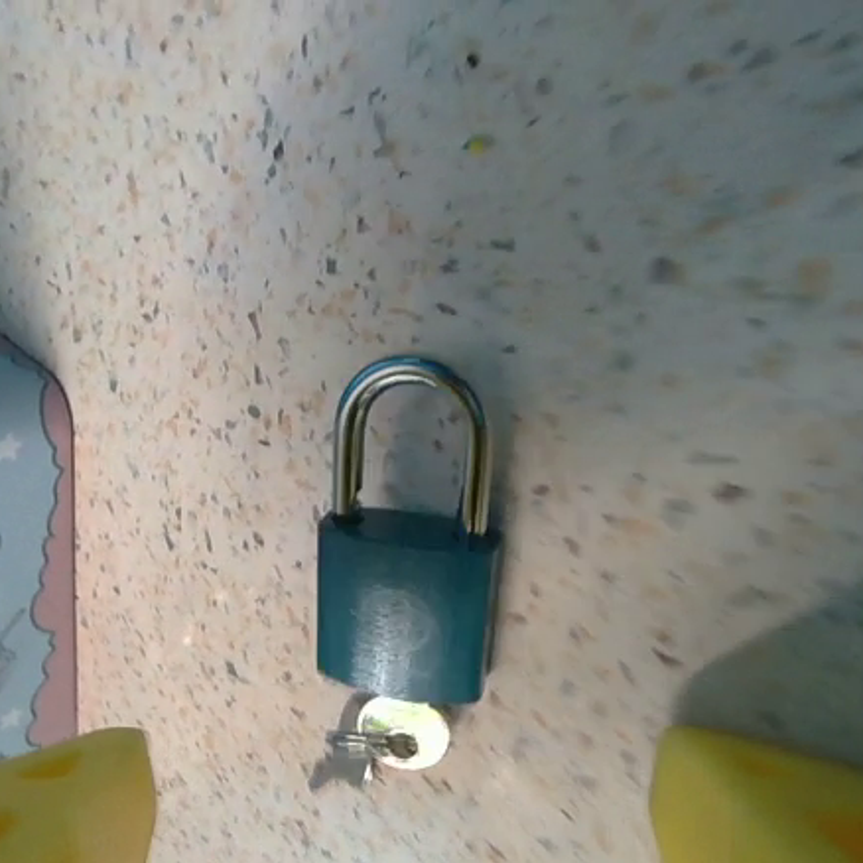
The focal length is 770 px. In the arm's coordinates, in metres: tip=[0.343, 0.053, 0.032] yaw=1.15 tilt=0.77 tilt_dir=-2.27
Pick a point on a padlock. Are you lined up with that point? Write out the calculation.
Padlock: pixel (408, 627)
Going straight down, the gripper lands at: (516, 690)
Offset right in the picture ≈ -0.008 m
Offset up in the picture ≈ 0.013 m
Picture right, in the arm's axes = (cos(yaw), sin(yaw)) = (cos(1.15), sin(1.15)) = (0.408, 0.913)
Picture up, in the arm's axes = (-sin(yaw), cos(yaw)) = (-0.913, 0.408)
Move = offset right × picture right + offset up × picture up = -0.008 × (0.408, 0.913) + 0.013 × (-0.913, 0.408) = (-0.015, -0.002) m
Target = tip + move = (0.343, 0.053) + (-0.015, -0.002) = (0.328, 0.051) m
Length of the move = √((-0.015)² + (-0.002)²) = 0.015 m
Lined up (within 0.02 m)? 0.015 < 0.02, so yes
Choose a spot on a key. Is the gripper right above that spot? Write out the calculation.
Key: pixel (402, 739)
Going straight down, the gripper lands at: (516, 690)
Offset right in the picture ≈ -0.019 m
Offset up in the picture ≈ -0.014 m
Picture right, in the arm's axes = (cos(yaw), sin(yaw)) = (cos(1.15), sin(1.15)) = (0.408, 0.913)
Picture up, in the arm's axes = (-sin(yaw), cos(yaw)) = (-0.913, 0.408)
Move = offset right × picture right + offset up × picture up = -0.019 × (0.408, 0.913) + (-0.014) × (-0.913, 0.408) = (0.005, -0.023) m
Target = tip + move = (0.343, 0.053) + (0.005, -0.023) = (0.348, 0.030) m
Length of the move = √(0.005² + (-0.023)²) = 0.024 m
Lined up (within 0.02 m)? 0.024 ≥ 0.02, so no
